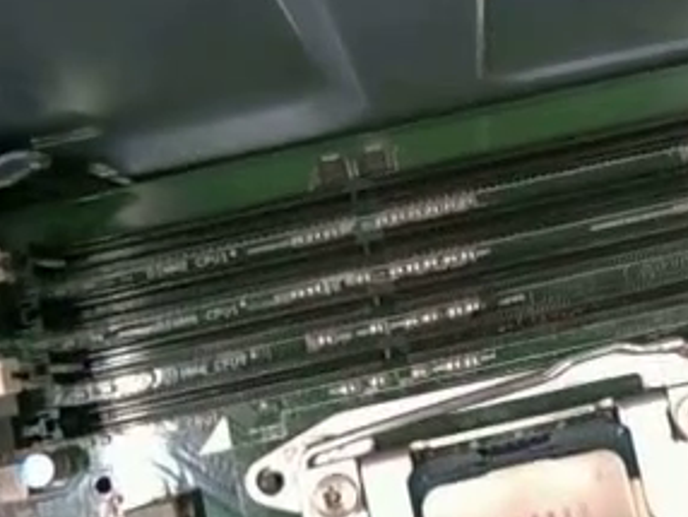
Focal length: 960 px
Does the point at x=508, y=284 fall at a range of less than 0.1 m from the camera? No.
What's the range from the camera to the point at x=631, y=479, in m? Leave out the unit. 0.17
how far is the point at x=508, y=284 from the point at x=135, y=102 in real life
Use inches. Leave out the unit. 3
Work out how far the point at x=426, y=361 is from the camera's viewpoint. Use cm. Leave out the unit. 18
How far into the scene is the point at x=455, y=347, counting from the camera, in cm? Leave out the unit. 18
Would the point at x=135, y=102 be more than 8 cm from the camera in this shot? Yes.
